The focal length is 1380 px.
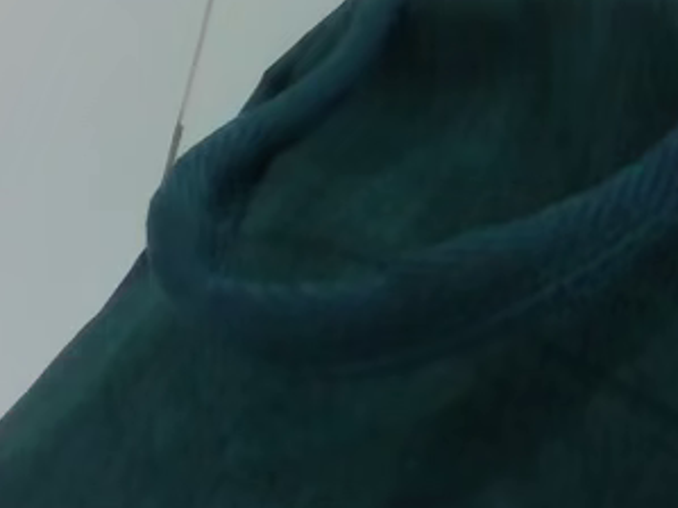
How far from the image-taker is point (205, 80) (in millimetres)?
631

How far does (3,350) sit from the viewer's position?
579mm

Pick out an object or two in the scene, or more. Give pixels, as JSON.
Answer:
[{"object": "bag", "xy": [572, 422]}, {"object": "handle", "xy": [577, 239]}]

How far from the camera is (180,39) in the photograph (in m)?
0.607

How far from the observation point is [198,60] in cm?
62.2

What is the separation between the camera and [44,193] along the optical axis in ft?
1.862

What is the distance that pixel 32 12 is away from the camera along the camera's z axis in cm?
52.9
